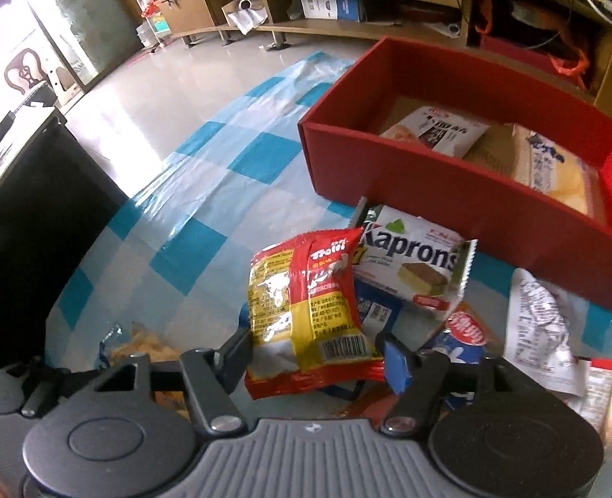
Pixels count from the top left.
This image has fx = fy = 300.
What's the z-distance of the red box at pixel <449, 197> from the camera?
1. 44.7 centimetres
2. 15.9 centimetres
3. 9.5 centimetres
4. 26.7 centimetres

2

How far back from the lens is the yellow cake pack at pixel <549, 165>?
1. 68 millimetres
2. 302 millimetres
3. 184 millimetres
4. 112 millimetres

3

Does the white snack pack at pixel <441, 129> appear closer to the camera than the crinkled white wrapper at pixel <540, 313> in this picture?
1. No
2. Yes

1

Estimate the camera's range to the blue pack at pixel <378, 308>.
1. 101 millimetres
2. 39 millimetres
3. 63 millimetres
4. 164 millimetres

4

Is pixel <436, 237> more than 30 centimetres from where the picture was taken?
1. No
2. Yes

1

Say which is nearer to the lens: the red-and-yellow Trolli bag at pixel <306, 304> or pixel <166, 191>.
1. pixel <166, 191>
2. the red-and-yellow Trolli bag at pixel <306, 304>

2

